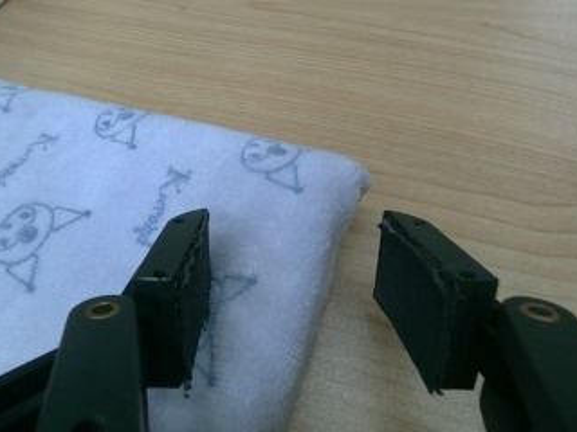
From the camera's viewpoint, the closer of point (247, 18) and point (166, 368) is point (166, 368).
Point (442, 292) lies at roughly 7.2 centimeters from the camera.
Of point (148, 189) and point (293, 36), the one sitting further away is point (293, 36).
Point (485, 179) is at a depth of 13.9 centimeters.
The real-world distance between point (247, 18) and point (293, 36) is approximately 3.0 centimeters.
